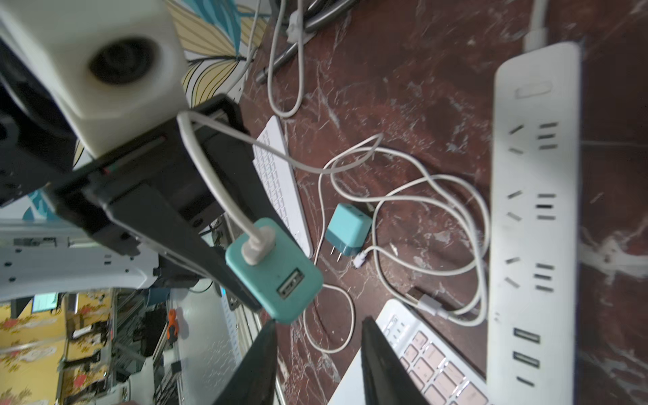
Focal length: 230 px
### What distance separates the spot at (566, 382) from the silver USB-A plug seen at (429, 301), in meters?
0.087 m

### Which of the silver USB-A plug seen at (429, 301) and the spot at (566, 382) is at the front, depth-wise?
The spot at (566, 382)

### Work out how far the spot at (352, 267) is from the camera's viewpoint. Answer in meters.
0.277 m

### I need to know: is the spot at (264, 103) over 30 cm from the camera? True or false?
True

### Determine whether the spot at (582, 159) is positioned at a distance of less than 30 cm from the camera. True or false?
True

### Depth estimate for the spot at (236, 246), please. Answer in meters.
0.096 m

